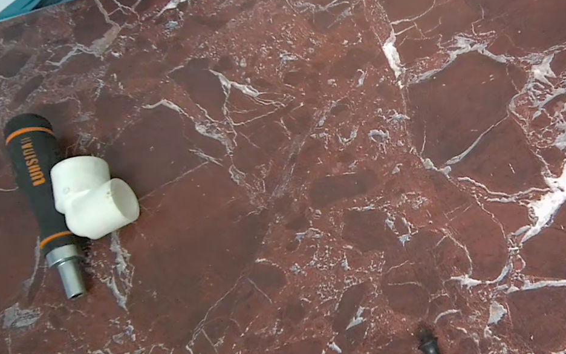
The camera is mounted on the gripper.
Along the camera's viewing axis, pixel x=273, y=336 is 11.7 inches out.
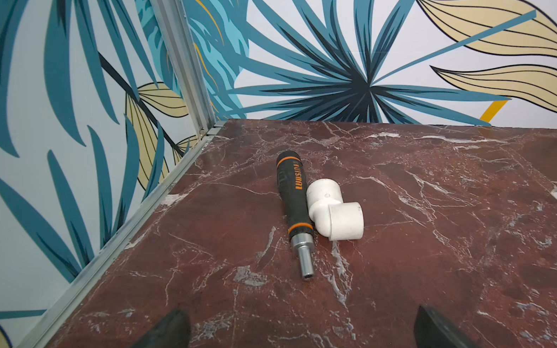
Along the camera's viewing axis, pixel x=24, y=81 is 9.9 inches out.
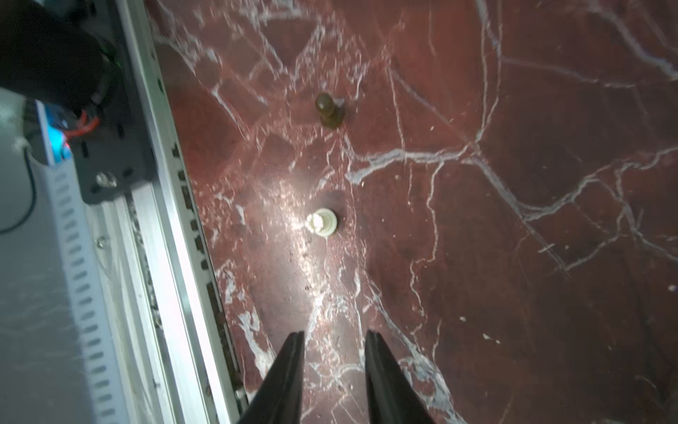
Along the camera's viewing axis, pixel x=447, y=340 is 5.8 inches out.
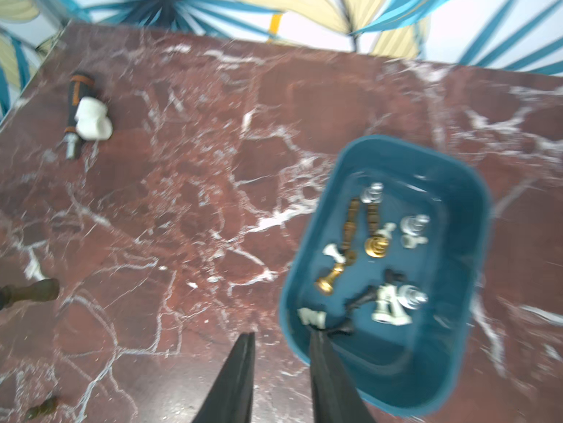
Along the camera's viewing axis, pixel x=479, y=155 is 13.3 inches out.
